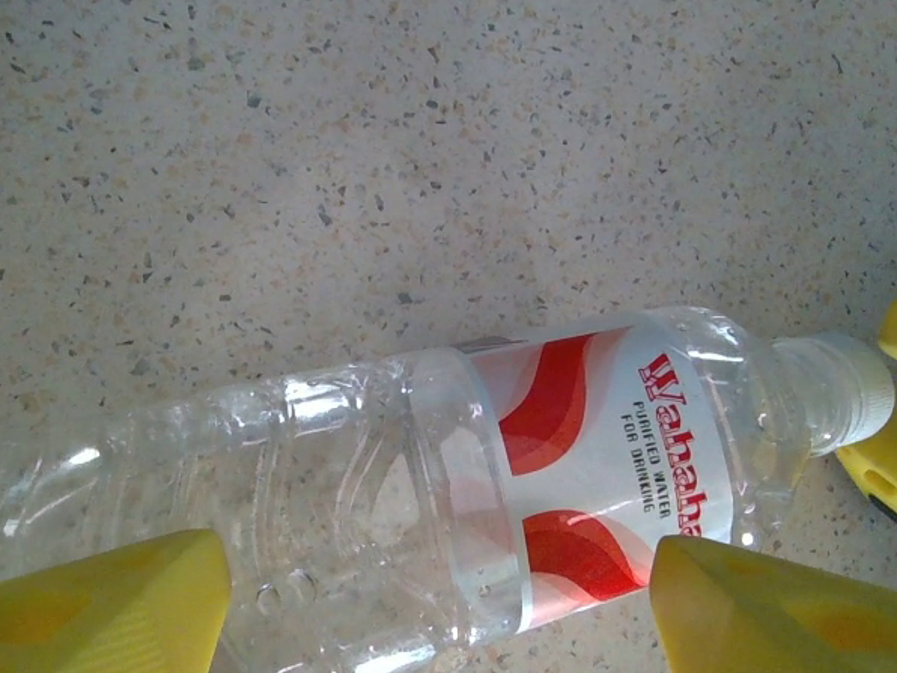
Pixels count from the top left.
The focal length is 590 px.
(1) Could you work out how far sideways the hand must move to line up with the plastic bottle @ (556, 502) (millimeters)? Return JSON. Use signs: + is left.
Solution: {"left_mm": -22}
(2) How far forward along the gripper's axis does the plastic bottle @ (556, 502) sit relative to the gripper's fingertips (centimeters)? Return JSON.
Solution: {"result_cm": 1.6}
